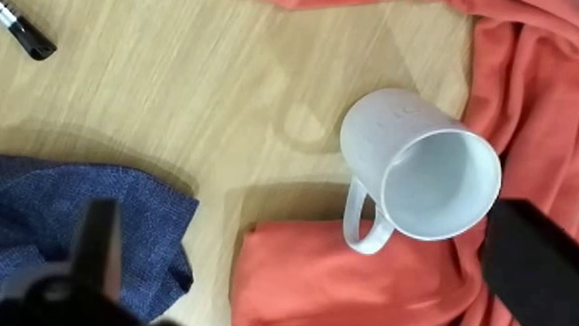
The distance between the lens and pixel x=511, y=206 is 161 mm.
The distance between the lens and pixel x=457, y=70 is 647 mm.
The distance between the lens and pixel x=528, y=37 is 619 mm.
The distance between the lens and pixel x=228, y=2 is 575 mm.
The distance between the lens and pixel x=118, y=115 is 592 mm.
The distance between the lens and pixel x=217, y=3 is 573 mm.
